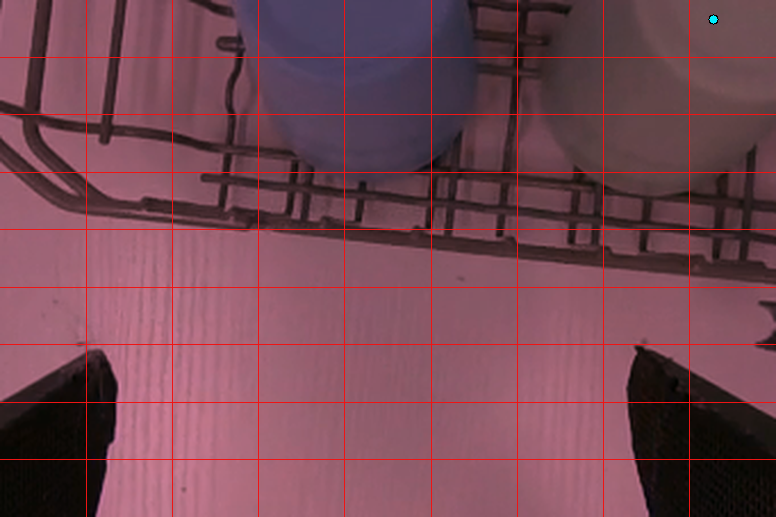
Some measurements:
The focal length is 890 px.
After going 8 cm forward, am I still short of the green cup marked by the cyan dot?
Yes
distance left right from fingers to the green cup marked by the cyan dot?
Right by 8.6 cm
